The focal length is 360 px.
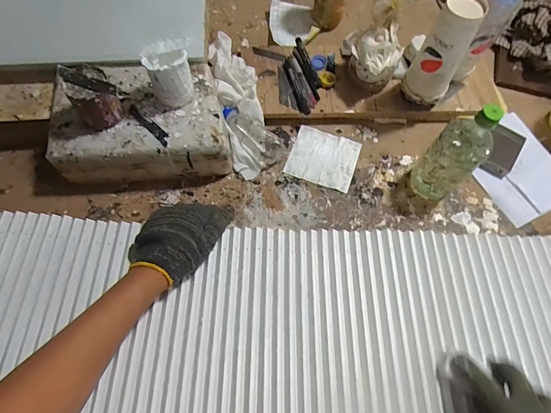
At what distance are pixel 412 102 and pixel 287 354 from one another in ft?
1.785

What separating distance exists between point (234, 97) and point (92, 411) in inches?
20.78

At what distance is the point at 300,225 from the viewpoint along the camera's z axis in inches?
24.78

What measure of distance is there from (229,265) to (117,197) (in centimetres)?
27.3

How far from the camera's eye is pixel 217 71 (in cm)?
69.3

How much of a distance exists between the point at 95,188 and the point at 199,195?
18.3cm

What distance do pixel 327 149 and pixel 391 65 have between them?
197mm

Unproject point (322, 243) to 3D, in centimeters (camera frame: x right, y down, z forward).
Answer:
(6.7, 5.3, 51.3)

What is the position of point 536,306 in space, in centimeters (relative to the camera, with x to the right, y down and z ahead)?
(36.0, 13.9, 49.6)

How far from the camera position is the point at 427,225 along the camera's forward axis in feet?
2.140

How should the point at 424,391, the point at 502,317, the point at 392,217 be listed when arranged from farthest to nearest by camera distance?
the point at 392,217
the point at 502,317
the point at 424,391

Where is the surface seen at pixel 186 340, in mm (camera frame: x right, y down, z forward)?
(-109, 164, 441)

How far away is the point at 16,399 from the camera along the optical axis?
0.294 metres

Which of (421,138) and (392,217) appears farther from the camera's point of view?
(421,138)

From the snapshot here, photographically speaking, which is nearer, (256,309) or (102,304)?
(102,304)

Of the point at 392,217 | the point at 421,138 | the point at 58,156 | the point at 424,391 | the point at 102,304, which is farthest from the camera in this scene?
the point at 421,138

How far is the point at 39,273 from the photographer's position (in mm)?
470

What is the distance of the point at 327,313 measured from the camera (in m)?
0.468

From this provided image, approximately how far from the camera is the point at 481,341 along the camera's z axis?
46.3cm

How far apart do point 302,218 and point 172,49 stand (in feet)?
1.135

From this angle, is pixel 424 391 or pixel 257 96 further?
pixel 257 96

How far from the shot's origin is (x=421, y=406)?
1.397ft

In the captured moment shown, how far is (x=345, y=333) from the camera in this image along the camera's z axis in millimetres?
457
